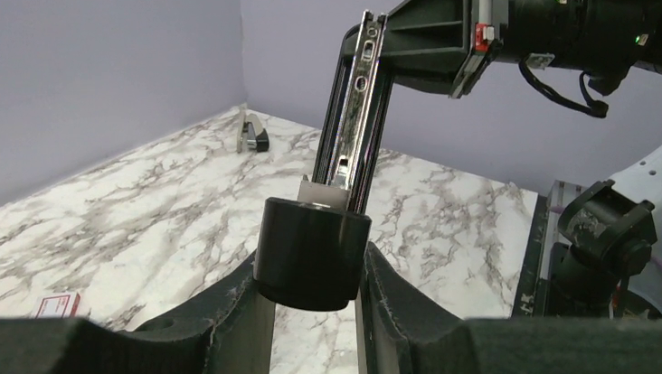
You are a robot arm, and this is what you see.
Operator: In terms of distance from the camera, does the stapler @ column 253, row 134 exceed the surface at column 248, row 203? (Y/N)
Robot: Y.
Operator: What distance is the red-and-white packet @ column 58, row 303 from the camera at? Answer in inches. Number only.
Robot: 16.9
Operator: farther from camera: the surface at column 383, row 282 or the surface at column 176, row 14?
Robot: surface at column 176, row 14
Operator: Give the depth of the surface at column 540, row 78 relative to the camera. Answer in inches. Number only.
Robot: 26.6
Operator: I'd like the distance from the camera to the surface at column 122, row 114. Answer in inches. Number only.
Robot: 29.0
Operator: Tell me how far into the scene the surface at column 418, row 266 sits, measured from the camera. Answer in inches. Number only.
Robot: 20.8
Operator: How far away does the surface at column 552, row 267 sit from the point where this was shot? Answer in inches. Number only.
Robot: 20.9
